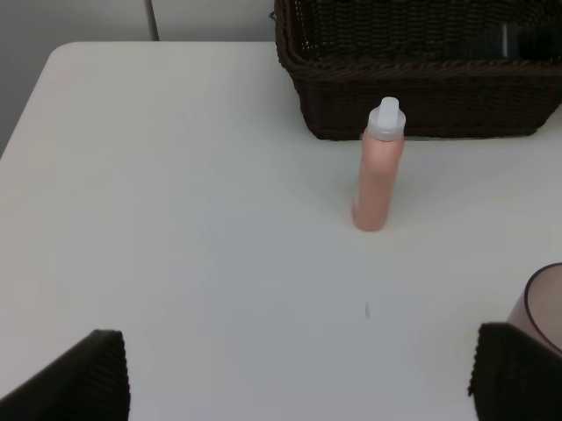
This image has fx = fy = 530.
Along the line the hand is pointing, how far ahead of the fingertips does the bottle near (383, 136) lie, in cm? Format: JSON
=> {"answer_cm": 28.1}
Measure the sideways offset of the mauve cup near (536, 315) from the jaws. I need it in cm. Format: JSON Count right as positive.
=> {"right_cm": 14.8}
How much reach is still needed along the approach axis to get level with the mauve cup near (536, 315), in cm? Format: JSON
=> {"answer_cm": 17.0}
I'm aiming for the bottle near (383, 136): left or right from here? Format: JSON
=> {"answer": "right"}
